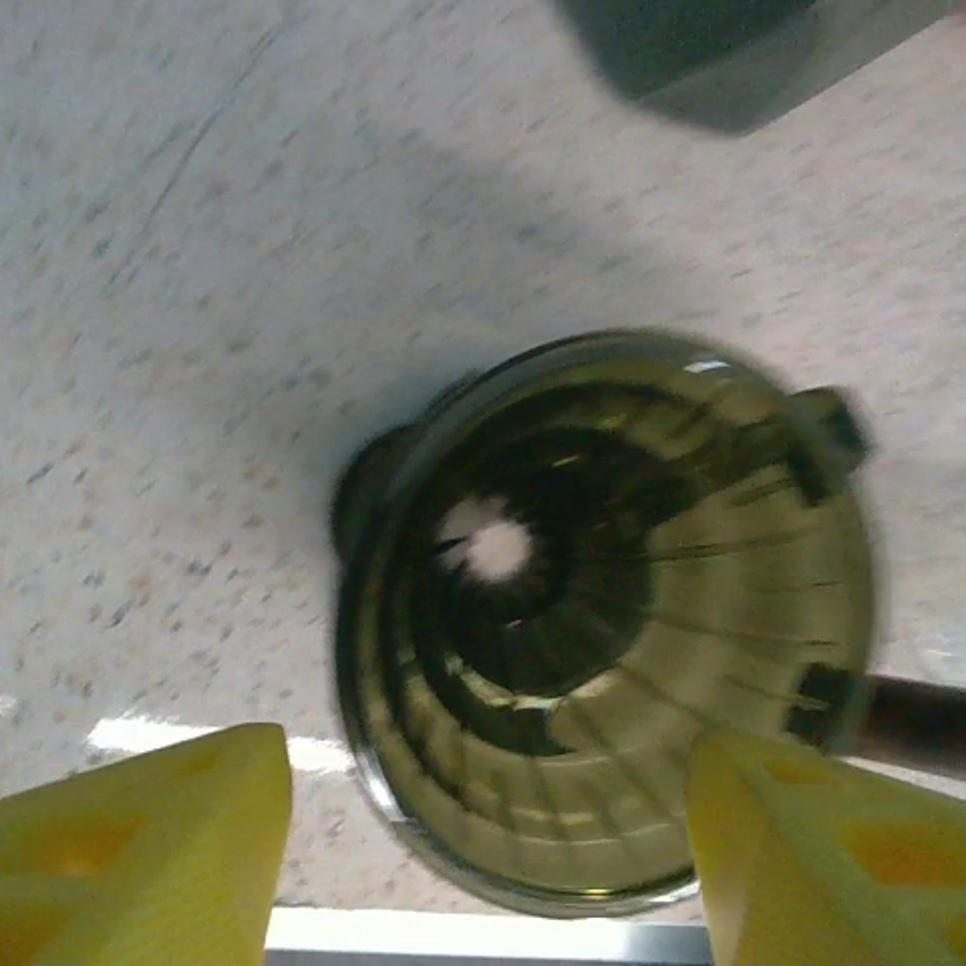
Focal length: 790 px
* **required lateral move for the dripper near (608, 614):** Right.
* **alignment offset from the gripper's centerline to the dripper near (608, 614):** Right by 1.2 inches, down by 1.9 inches.
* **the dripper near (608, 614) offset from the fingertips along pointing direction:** 3.7 inches.
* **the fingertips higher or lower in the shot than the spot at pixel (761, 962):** Higher.
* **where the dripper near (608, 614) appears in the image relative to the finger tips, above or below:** Above.
